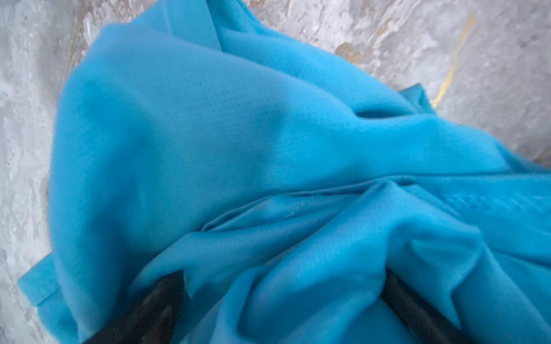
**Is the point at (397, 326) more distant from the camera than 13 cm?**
no

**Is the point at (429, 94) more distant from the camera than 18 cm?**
no

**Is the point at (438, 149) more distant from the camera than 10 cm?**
no

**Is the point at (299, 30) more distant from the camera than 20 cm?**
no

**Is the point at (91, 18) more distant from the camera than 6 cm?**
yes

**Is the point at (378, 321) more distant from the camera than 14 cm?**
no

